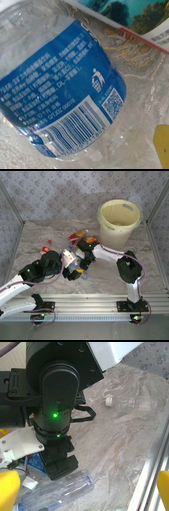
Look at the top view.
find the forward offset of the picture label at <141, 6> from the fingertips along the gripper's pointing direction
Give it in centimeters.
0.5 centimeters
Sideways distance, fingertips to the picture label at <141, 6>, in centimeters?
2.8 centimeters to the right
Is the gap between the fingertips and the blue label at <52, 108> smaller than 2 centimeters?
nope
